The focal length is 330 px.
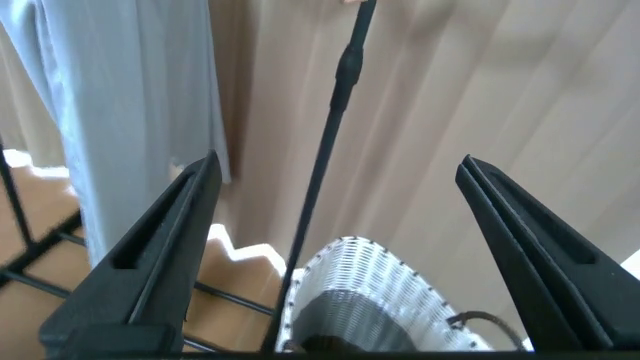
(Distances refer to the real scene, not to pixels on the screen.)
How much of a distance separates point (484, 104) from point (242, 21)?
50.5 centimetres

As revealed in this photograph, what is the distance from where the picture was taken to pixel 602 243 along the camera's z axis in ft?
2.512

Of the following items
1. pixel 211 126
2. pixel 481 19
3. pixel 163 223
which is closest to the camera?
pixel 163 223

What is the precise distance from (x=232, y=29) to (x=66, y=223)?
29.54 inches

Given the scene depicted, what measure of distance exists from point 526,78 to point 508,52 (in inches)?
2.52

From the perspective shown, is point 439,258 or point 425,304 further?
point 439,258

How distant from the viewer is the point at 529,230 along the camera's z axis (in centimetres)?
9.6

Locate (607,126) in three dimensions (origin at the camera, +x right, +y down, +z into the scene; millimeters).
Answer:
(560, -107, 620)

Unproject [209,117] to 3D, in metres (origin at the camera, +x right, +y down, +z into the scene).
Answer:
(-0.257, -0.152, 0.765)

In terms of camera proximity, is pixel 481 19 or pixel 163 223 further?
pixel 481 19

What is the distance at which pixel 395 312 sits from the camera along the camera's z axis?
666mm

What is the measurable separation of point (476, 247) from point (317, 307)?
471 mm

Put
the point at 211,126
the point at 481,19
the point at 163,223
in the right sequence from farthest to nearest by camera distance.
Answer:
the point at 211,126 → the point at 481,19 → the point at 163,223

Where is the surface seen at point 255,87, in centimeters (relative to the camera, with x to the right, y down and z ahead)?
(-13.7, -20.5, 70.7)

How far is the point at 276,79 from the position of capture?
27.08 inches

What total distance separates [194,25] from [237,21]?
0.089 metres

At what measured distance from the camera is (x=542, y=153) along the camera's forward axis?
0.683 meters

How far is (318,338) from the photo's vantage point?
758 millimetres

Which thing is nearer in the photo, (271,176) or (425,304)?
(425,304)

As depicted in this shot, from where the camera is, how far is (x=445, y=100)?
65.5 centimetres

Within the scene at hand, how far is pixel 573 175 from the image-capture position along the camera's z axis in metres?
0.688

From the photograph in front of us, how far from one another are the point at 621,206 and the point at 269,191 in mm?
815

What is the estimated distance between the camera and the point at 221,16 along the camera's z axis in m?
0.631
